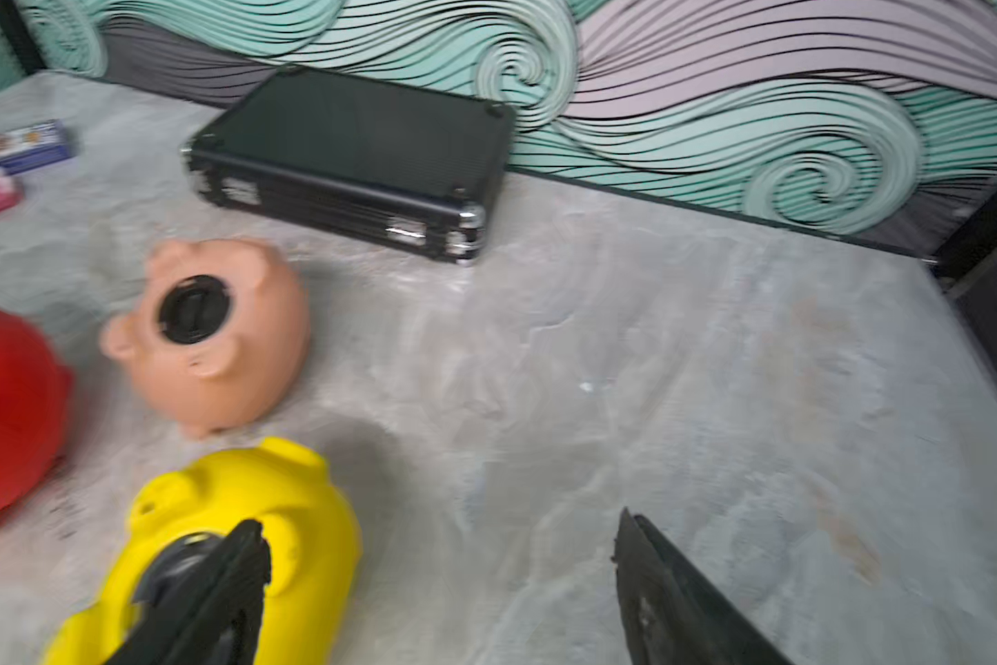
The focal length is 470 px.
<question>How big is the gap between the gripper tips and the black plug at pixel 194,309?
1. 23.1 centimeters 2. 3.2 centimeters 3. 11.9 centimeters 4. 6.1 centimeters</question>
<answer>1.</answer>
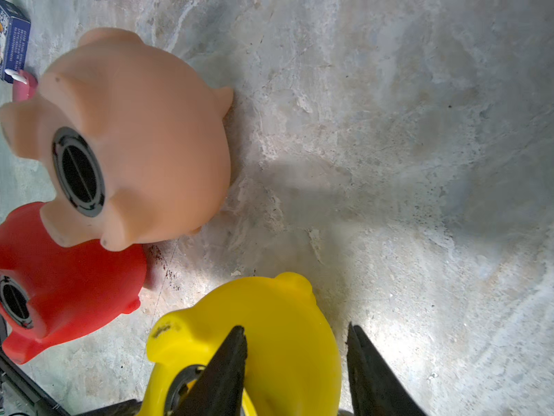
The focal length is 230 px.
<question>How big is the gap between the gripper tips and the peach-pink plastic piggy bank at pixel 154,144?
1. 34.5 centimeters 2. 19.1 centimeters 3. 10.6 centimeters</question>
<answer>3.</answer>
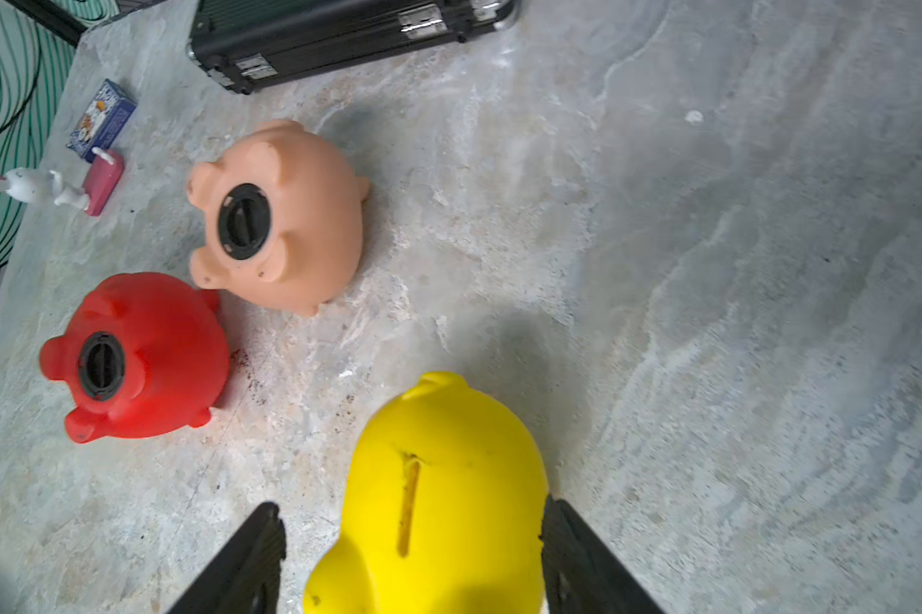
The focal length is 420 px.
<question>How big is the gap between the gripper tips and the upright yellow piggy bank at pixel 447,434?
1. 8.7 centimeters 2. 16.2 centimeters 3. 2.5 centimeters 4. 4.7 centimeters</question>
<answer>1.</answer>
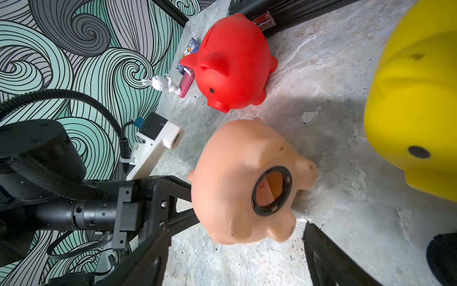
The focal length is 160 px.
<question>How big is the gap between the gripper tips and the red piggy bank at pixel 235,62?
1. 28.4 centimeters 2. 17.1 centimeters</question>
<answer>2.</answer>
